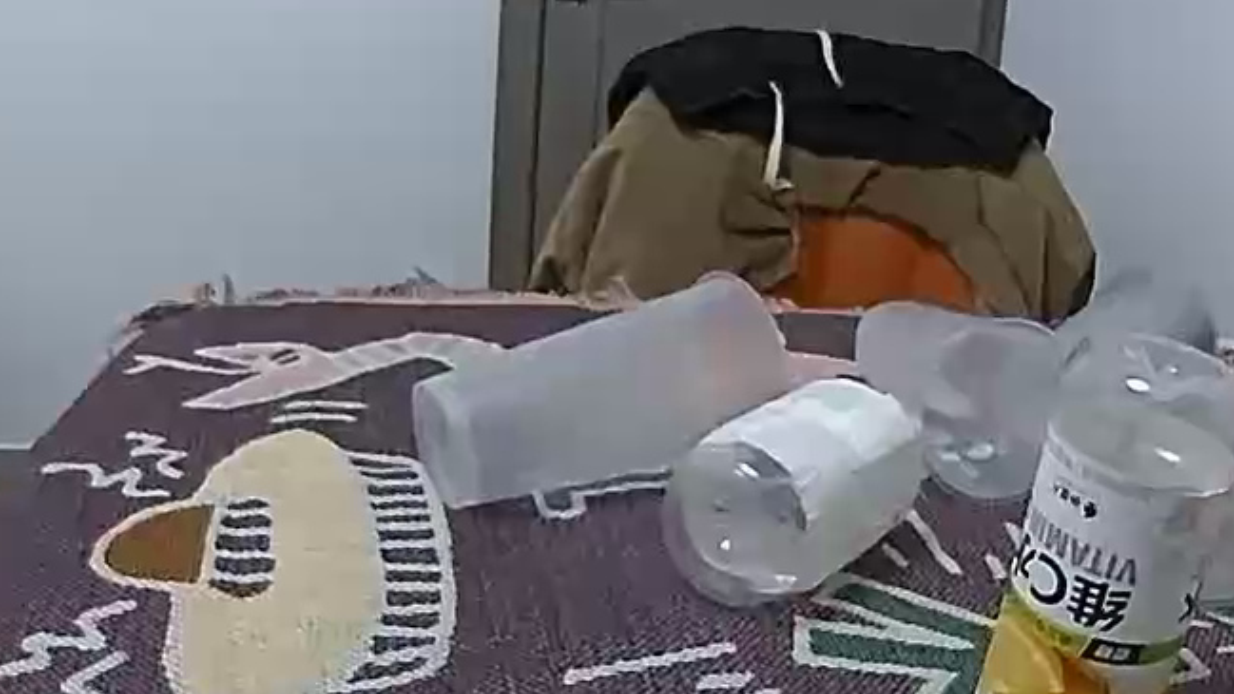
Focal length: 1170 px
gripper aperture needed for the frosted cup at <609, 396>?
68 millimetres.

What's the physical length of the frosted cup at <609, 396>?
167 millimetres.

